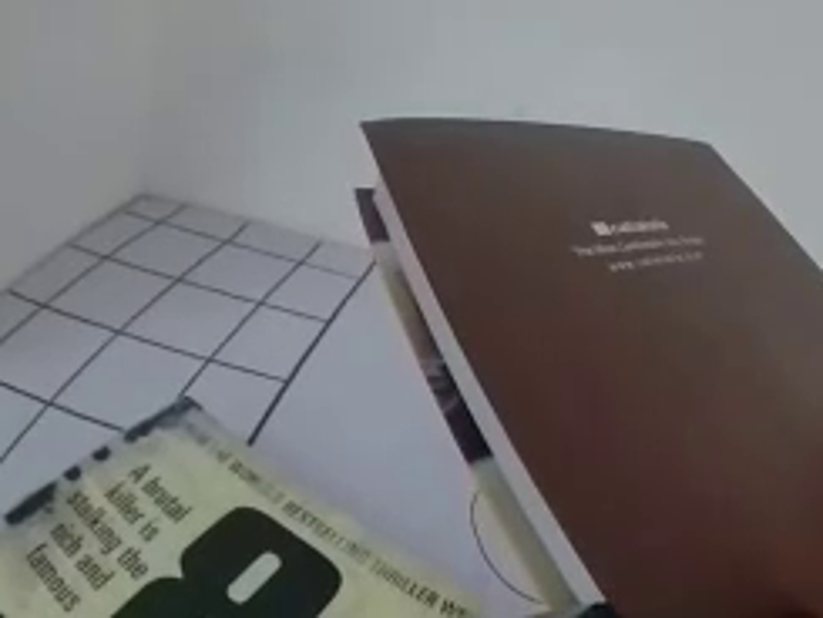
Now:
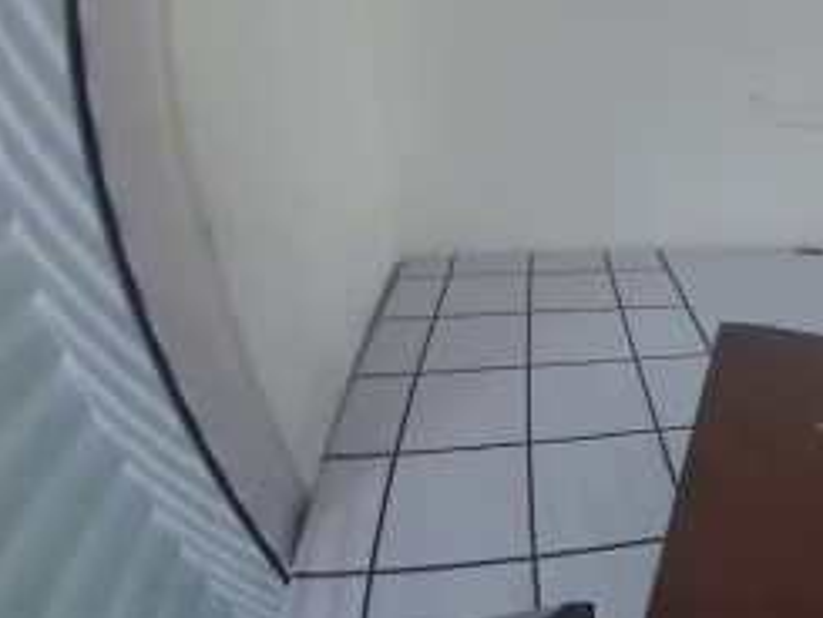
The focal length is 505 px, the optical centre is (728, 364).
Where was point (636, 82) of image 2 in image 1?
[388, 71]
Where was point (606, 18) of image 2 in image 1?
out of view
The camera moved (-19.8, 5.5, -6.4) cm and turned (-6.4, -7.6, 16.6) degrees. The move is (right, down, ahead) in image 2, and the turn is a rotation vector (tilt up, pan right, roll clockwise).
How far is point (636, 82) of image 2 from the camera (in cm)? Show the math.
Same point in image 1: (388, 71)
Lens distortion: too large to triangulate
Depth ≈ 38.7 cm
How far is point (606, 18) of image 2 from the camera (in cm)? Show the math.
Same point in image 1: out of view, so can't triangulate
Depth ≈ 35.1 cm
